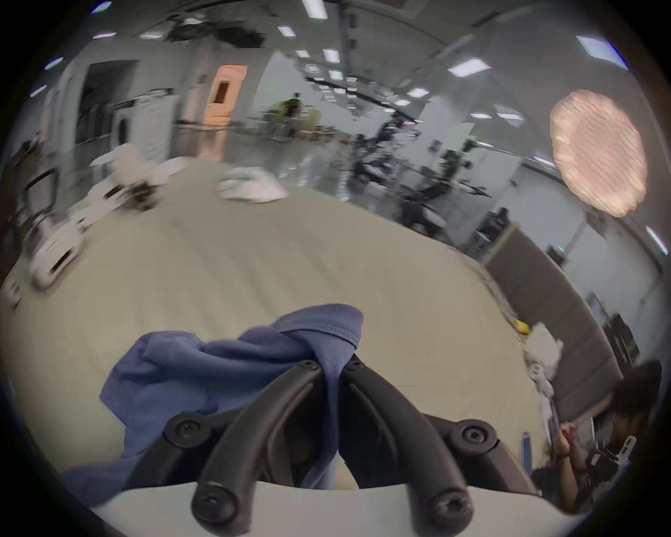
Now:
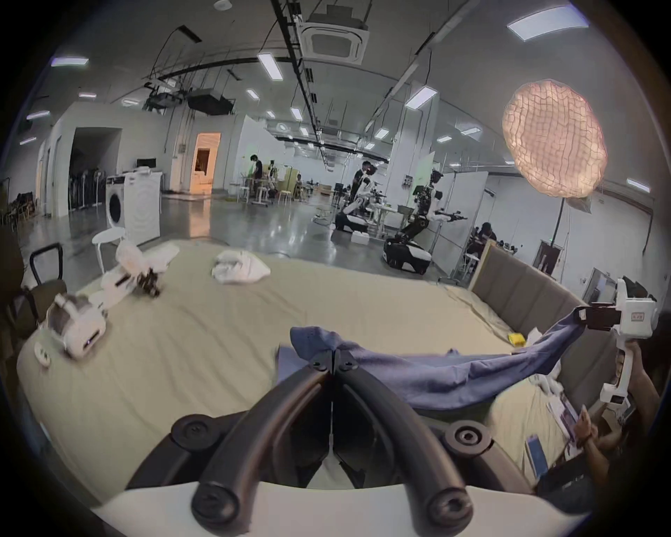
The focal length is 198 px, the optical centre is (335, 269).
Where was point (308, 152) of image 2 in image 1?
[335, 97]
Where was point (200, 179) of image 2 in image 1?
[217, 111]
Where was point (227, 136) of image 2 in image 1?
[251, 70]
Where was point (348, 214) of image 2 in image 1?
[367, 163]
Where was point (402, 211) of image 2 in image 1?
[424, 172]
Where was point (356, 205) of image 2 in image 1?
[377, 156]
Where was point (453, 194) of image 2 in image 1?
[480, 170]
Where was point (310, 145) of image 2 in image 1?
[339, 90]
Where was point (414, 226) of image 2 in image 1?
[435, 189]
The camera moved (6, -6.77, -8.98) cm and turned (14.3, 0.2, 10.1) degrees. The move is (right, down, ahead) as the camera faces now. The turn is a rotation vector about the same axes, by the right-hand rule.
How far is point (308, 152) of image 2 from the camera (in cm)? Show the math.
Same point in image 1: (335, 97)
Lens distortion: too large to triangulate
Depth by eye ≈ 636.1 cm
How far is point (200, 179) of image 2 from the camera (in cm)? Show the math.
Same point in image 1: (217, 111)
Lens distortion: too large to triangulate
Depth by eye ≈ 544.3 cm
